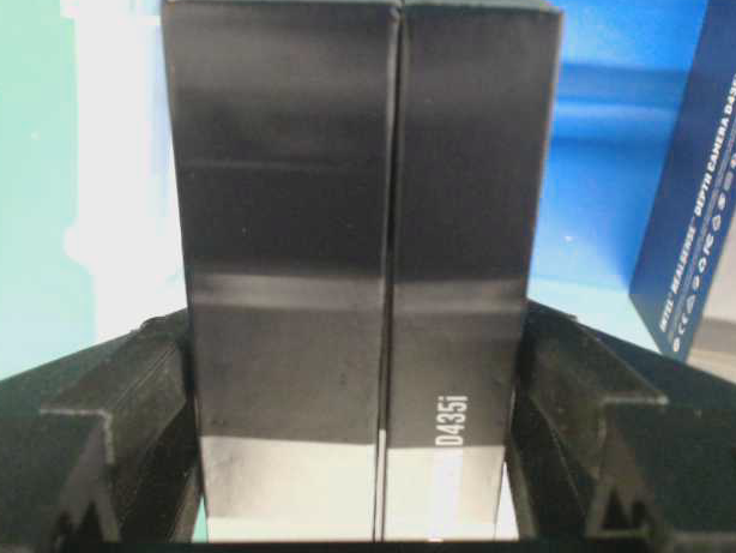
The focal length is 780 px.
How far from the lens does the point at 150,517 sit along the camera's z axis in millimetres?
117

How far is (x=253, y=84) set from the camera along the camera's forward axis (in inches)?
3.77

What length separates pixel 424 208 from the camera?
105 mm

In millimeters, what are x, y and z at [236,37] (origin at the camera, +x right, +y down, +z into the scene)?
(-16, -28, 93)

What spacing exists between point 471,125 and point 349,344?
3.7cm

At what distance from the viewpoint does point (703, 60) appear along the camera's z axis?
32.8 centimetres

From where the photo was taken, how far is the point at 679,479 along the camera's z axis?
0.079 metres

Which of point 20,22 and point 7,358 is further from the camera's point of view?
point 7,358

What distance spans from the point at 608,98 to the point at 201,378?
28.4 cm

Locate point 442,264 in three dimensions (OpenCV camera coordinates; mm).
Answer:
(10, -2, 109)

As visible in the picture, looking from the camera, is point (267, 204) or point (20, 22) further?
point (20, 22)

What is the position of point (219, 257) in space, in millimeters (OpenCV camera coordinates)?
(-21, -3, 109)

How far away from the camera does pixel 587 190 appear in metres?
0.365

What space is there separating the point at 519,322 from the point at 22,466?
0.223ft

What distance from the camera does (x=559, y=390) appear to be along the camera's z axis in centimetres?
10.9

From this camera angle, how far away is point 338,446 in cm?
12.4

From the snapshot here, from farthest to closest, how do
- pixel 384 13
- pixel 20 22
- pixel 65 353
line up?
1. pixel 65 353
2. pixel 20 22
3. pixel 384 13

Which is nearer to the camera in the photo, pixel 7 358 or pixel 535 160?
pixel 535 160

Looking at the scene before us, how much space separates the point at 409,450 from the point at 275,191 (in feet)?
0.158

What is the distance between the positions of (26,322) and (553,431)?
406mm

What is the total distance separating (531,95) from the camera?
9.7 centimetres

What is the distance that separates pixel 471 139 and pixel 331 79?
0.77 inches

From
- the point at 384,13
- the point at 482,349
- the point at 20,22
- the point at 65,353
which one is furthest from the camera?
the point at 65,353
